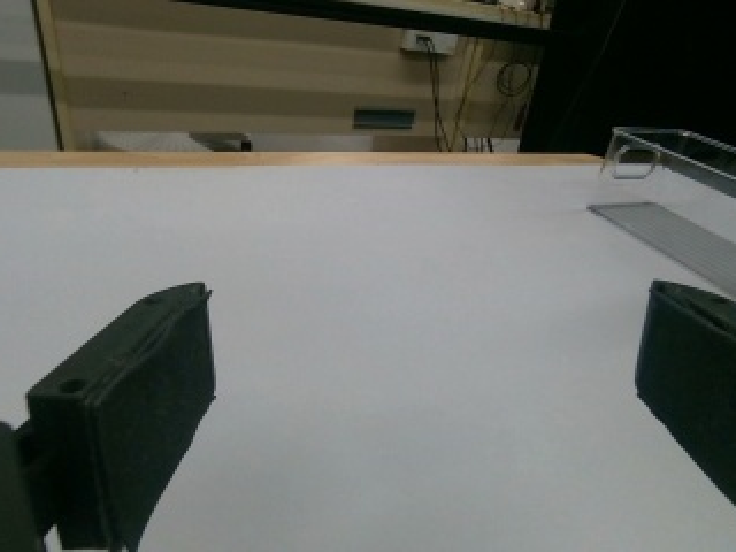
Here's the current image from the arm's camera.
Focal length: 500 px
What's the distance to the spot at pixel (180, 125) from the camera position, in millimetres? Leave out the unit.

1376

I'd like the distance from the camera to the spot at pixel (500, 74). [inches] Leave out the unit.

64.9

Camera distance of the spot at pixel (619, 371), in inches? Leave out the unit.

9.9

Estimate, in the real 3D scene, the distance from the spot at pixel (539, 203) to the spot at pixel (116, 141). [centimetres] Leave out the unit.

125.0

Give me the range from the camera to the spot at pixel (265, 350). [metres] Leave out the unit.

0.227

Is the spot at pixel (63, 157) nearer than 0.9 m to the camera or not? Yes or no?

yes

